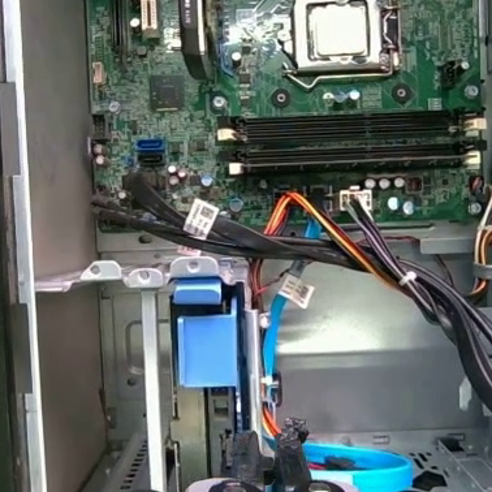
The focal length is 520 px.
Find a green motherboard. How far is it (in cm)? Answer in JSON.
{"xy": [249, 128], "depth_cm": 31.6}
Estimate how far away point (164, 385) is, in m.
0.20
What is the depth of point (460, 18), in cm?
32.0
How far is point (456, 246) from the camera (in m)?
0.33
